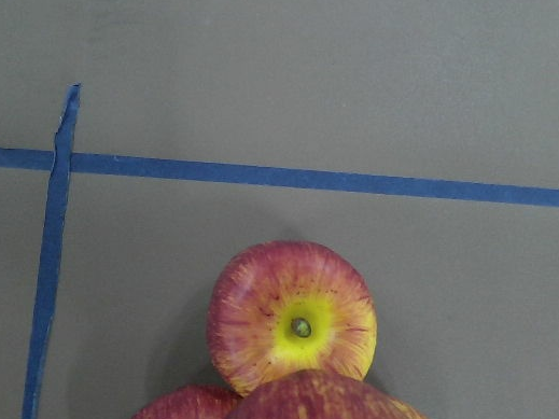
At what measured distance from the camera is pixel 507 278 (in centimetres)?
26.3

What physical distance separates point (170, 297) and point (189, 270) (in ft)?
0.051

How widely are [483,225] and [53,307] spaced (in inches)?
8.64

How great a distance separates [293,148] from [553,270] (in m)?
0.153

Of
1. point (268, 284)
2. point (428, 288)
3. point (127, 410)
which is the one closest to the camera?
point (268, 284)

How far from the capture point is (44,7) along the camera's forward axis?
9.91 inches

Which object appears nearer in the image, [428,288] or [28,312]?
[28,312]

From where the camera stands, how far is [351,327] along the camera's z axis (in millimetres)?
193

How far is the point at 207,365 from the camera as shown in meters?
0.242

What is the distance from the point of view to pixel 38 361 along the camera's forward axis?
23.4 centimetres

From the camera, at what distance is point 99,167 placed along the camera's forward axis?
24.6 cm

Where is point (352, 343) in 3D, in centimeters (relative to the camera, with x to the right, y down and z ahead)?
(2.8, 5.1, 19.2)

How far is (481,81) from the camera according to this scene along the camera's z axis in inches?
10.70

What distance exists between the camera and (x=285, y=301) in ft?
0.629

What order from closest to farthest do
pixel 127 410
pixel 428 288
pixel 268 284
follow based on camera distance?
pixel 268 284
pixel 127 410
pixel 428 288

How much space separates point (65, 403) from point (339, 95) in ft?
0.663

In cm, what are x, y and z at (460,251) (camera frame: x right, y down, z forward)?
(9.5, 2.2, 26.1)

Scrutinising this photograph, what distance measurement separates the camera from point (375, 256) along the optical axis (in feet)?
0.841

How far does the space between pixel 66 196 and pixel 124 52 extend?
0.257 feet

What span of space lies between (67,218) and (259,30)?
136 millimetres

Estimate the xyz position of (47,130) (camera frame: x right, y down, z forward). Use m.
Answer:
(-0.114, -0.039, 0.246)

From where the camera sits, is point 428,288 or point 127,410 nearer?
point 127,410
